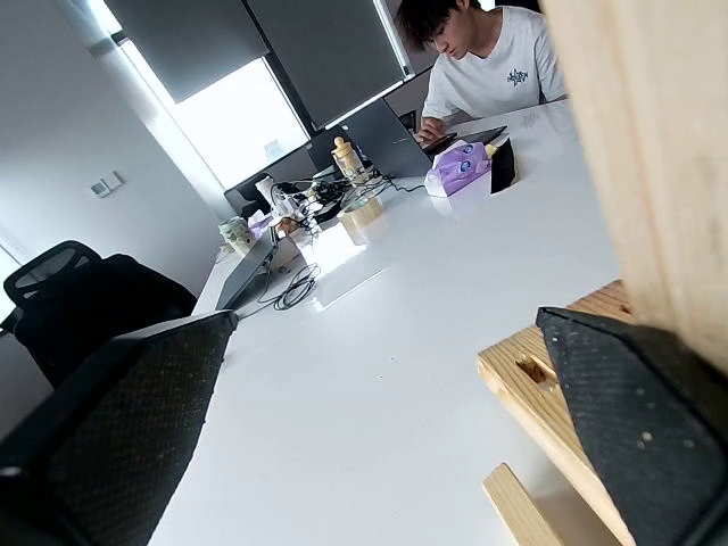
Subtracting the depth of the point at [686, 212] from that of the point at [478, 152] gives 0.65 metres.
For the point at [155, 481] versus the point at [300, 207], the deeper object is the point at [300, 207].
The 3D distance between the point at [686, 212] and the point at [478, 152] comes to 0.72 metres.
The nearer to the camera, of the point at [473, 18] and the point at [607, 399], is the point at [607, 399].
